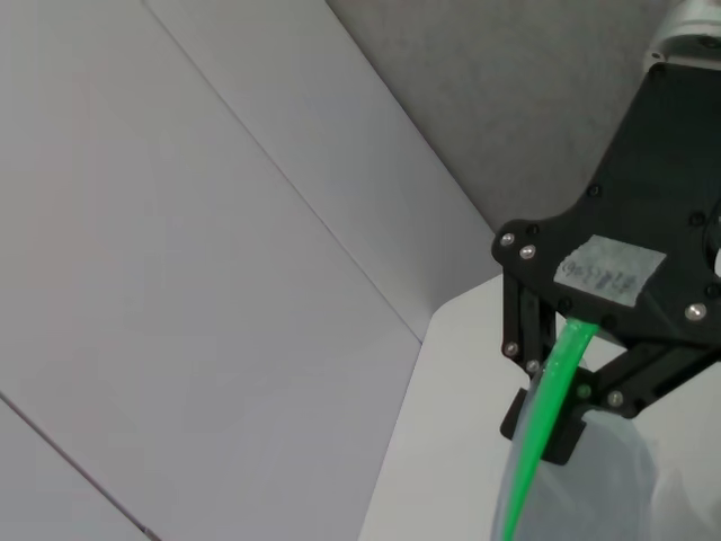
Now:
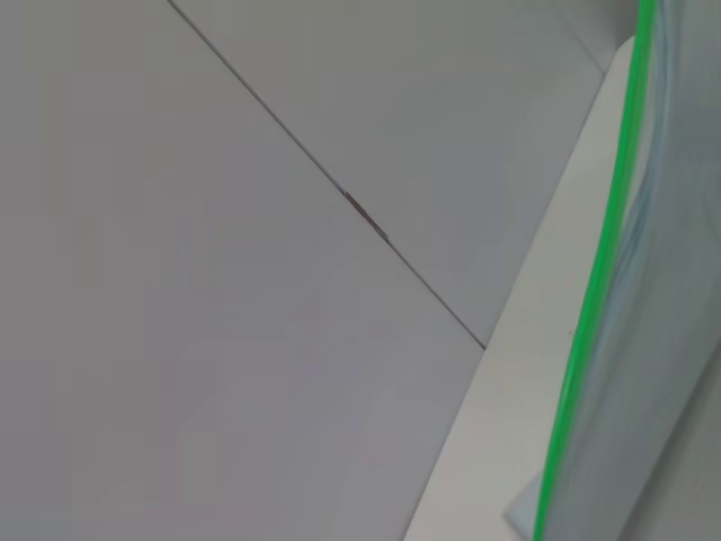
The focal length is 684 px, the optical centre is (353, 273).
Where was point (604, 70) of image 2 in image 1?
[419, 336]
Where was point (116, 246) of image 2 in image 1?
out of view
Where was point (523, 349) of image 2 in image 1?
out of view
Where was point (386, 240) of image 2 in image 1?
out of view
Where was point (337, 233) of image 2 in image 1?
out of view
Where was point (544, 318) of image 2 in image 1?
out of view
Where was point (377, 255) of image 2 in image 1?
out of view
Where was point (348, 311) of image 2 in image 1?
out of view
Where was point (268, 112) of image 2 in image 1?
[55, 446]
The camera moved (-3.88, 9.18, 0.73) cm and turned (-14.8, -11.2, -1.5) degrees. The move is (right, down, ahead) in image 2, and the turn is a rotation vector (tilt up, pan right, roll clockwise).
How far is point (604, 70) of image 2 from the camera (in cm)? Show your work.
In image 1: (419, 336)
Lens distortion: small
With the camera's turn undone = (419, 336) rotated by (14.8, 11.2, 1.5) degrees = (561, 160)
Shift in y = 160 - 70 = 90 px
Pixels from centre = 160 - 273 = -113 px
Depth = (focal length · move down - pixels from centre · move ahead) / shift = (684 · 9.18 - (-113) · 0.73) / 90 = (6279.12 - (-82.49)) / 90 = 6361.61 / 90 = 70.7 cm
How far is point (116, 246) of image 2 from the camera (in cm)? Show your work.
In image 1: out of view, so can't triangulate
Depth ≈ 36.0 cm
